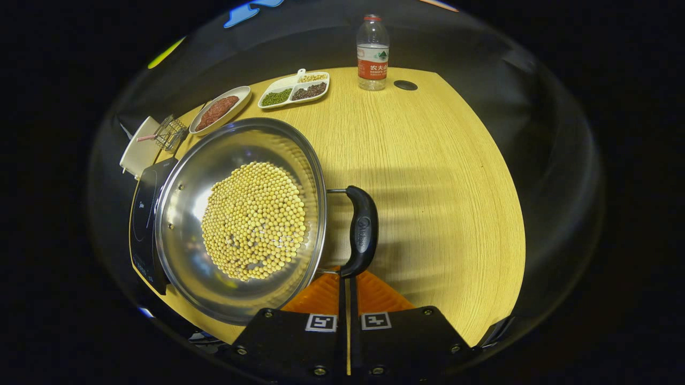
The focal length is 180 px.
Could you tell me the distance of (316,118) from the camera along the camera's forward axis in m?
0.272

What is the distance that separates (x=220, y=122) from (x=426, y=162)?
42.4 centimetres

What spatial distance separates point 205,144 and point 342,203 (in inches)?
9.24

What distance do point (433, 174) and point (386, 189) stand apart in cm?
7.3

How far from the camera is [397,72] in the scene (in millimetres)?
334

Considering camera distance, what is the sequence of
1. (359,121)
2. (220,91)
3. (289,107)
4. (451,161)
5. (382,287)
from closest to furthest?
(382,287) < (451,161) < (359,121) < (289,107) < (220,91)

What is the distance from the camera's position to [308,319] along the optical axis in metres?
0.061

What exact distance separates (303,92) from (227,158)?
22.2 centimetres

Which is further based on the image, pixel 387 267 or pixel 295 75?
pixel 295 75

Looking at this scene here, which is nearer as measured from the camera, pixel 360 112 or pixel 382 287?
pixel 382 287

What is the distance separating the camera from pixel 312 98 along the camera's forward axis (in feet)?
0.913

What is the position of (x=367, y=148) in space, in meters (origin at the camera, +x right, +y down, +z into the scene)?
(0.035, -0.078, 0.233)

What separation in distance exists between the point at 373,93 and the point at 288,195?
28.6 centimetres

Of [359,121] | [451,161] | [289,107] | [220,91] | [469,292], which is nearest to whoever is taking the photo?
[469,292]

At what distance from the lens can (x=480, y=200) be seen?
183 mm

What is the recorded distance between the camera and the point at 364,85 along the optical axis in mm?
288

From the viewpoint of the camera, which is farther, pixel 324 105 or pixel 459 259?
pixel 324 105

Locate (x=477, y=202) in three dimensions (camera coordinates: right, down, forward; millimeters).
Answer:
(184, 9, 183)

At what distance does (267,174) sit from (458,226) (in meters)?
0.261

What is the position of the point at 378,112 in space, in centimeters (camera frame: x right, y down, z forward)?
(6.1, -16.9, 26.4)

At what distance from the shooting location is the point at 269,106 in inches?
11.17

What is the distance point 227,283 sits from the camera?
15.5 cm

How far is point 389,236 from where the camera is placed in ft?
0.596
